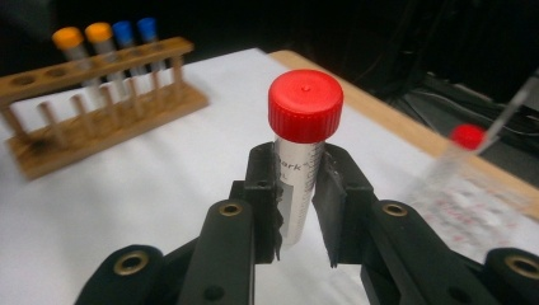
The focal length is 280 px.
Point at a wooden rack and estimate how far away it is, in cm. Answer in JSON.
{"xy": [46, 149], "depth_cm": 31.5}
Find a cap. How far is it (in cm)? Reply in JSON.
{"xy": [305, 92], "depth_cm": 6.3}
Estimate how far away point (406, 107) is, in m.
1.679
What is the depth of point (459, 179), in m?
0.257
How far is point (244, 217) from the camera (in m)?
0.066
